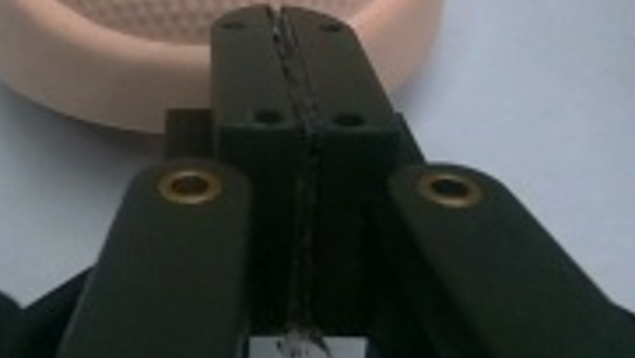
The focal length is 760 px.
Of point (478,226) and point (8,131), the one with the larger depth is point (8,131).
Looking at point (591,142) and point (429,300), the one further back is point (591,142).
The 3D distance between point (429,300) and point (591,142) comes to 8.5 centimetres.
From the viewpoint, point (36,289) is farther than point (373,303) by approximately 2.8 centimetres.
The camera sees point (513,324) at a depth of 6.2 centimetres.
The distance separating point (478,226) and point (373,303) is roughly 1.7 centimetres.
